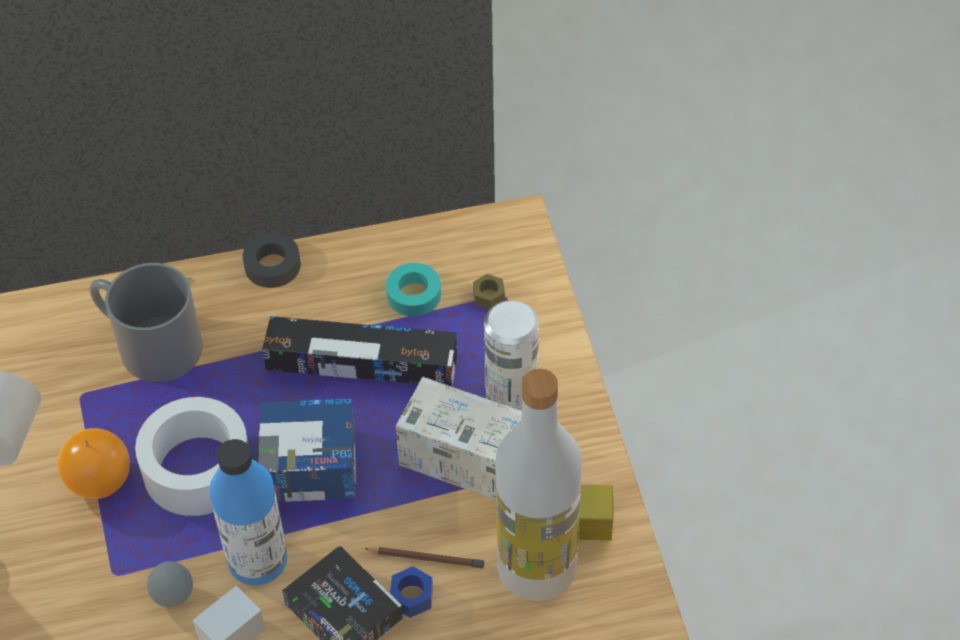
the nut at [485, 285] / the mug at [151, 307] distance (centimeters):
35
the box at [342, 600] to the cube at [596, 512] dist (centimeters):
25
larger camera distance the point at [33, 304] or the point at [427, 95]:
point at [427, 95]
